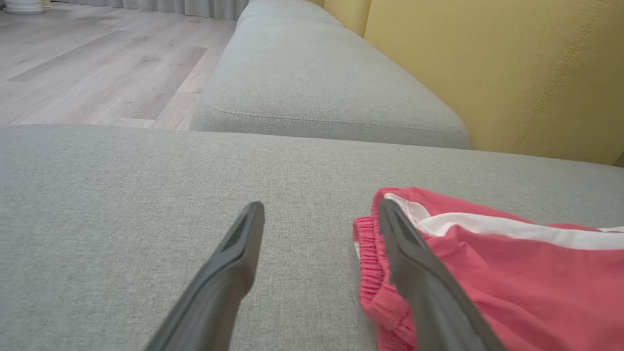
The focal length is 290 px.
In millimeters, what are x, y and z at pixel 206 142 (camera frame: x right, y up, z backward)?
(-121, 38, -338)

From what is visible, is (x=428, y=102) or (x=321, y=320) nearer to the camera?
(x=321, y=320)

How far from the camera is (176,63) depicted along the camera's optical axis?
1.747 metres

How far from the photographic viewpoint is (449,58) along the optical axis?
74.9cm

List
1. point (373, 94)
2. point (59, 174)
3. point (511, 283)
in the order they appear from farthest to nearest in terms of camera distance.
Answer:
1. point (373, 94)
2. point (59, 174)
3. point (511, 283)

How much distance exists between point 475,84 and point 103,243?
28.69 inches

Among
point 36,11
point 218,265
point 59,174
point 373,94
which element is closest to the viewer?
point 218,265

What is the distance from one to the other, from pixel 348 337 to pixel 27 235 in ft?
0.717

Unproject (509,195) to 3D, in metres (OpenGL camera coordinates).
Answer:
(0.207, -0.021, -0.296)

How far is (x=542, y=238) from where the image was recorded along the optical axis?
18.8 cm

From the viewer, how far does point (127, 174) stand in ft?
0.842

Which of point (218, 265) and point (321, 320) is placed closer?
point (218, 265)

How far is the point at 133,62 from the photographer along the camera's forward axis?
1.668 meters

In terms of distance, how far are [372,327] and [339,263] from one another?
0.047 meters

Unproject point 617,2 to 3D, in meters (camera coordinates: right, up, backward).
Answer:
(0.476, 0.271, -0.418)

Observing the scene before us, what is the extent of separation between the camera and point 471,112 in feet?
2.161

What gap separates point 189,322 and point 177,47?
2358 millimetres

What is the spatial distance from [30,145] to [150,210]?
186 millimetres

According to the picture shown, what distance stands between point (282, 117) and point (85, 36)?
2261 millimetres

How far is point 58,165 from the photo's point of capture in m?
0.261

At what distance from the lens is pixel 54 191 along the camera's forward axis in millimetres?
228

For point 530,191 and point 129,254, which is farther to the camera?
point 530,191

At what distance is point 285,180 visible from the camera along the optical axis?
272 millimetres
